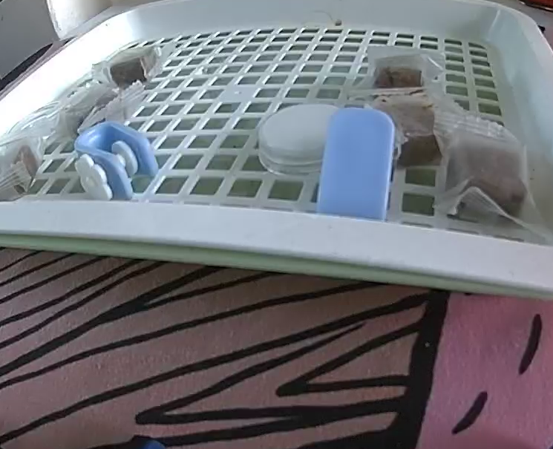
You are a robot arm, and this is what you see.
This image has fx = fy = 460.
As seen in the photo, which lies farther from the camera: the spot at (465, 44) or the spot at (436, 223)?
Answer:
spot at (465, 44)
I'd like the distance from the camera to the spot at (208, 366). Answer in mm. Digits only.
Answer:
131
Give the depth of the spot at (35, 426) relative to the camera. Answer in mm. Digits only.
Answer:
123
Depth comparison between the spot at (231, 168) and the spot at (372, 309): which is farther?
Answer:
spot at (231, 168)
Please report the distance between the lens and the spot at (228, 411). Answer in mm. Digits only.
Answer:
119
